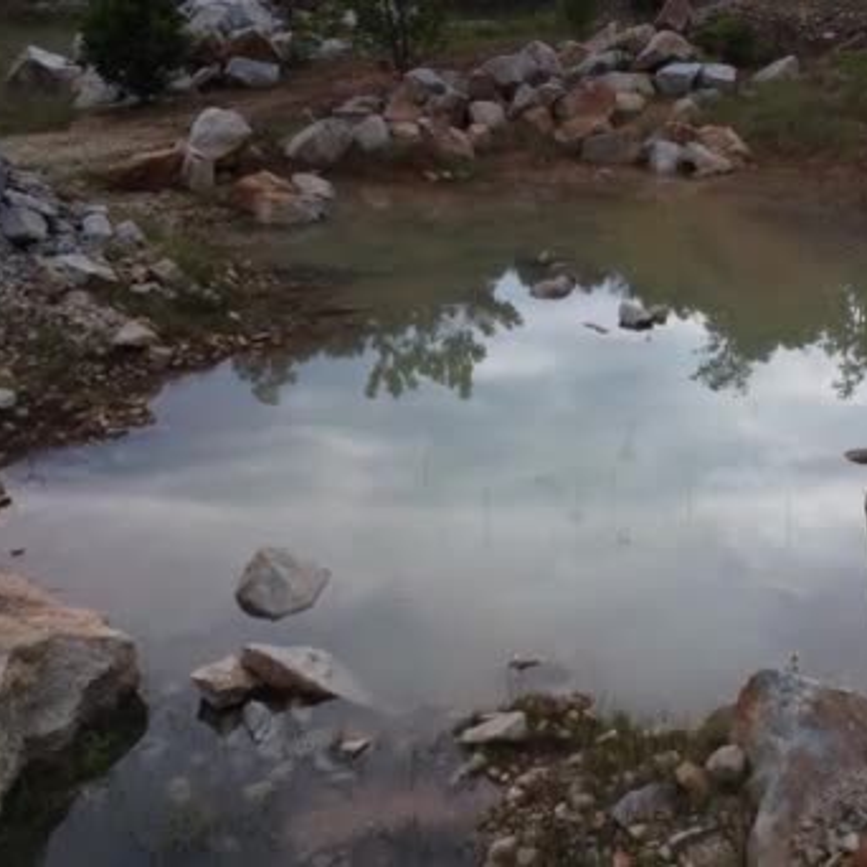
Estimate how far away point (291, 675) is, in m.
4.652
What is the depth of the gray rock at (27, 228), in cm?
847.7
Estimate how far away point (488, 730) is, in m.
4.416
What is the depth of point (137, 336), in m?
7.648
